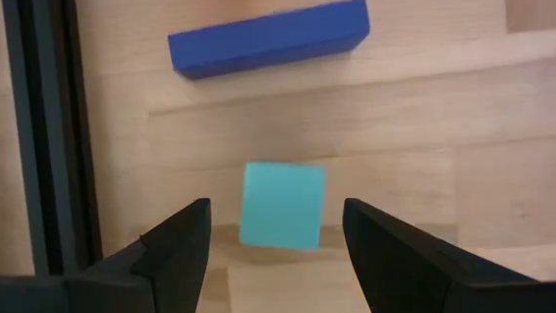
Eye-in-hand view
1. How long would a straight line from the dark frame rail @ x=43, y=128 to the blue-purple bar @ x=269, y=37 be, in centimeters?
9.7 cm or so.
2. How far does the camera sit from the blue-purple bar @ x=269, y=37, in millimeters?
Maybe 123 mm.
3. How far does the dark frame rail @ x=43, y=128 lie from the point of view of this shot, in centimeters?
Depth: 12.7 cm.
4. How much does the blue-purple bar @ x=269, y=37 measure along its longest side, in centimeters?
That's around 7.6 cm.
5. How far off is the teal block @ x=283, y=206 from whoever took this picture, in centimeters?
About 11.7 cm from the camera.
